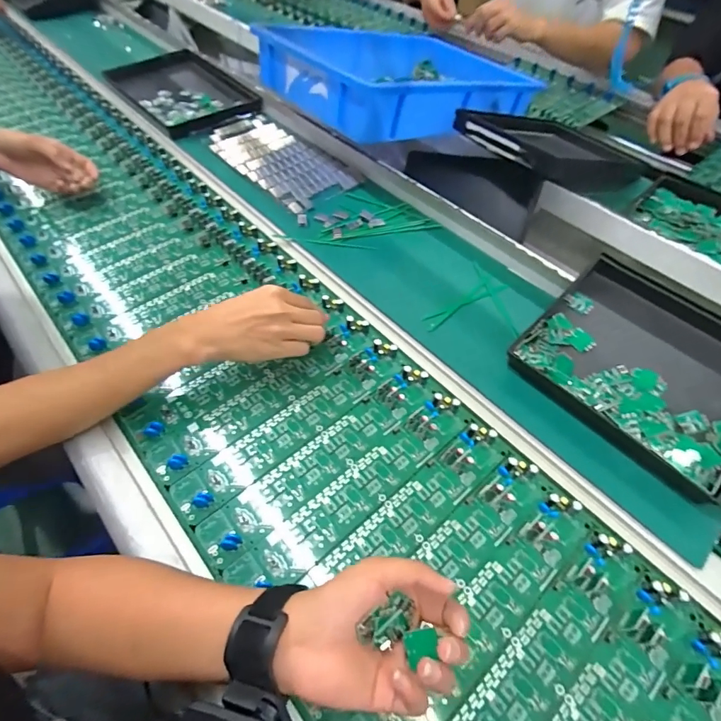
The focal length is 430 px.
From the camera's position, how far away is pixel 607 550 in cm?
37.4

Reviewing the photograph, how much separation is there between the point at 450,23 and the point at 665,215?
667mm

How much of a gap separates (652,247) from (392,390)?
43.3 cm

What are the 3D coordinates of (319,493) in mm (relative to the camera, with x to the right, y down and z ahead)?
(-39, 126, 408)

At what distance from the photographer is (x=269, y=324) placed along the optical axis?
42.4 centimetres

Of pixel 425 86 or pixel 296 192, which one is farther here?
pixel 296 192

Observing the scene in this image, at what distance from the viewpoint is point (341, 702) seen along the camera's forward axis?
0.844 ft

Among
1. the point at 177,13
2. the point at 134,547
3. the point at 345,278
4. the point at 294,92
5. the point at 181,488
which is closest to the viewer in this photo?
the point at 134,547

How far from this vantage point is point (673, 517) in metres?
0.392

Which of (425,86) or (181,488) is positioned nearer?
(181,488)

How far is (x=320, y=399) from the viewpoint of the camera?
0.470 m

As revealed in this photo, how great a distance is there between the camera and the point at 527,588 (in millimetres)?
364

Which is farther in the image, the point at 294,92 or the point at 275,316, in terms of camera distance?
the point at 294,92

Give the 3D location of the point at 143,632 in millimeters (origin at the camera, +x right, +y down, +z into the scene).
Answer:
(-141, 177, 279)

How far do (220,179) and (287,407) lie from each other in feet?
1.510

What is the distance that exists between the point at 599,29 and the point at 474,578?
1036 millimetres

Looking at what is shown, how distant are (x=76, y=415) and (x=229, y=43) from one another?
117.4cm

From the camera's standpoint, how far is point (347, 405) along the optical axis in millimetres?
466

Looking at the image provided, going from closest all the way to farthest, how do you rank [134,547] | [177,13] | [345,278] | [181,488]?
[134,547]
[181,488]
[345,278]
[177,13]

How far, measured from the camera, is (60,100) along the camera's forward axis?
85.4cm

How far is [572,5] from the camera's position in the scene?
3.143 ft

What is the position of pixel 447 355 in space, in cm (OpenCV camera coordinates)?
(10.0, -0.5, 49.3)

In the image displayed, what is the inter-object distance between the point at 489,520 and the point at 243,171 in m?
0.651
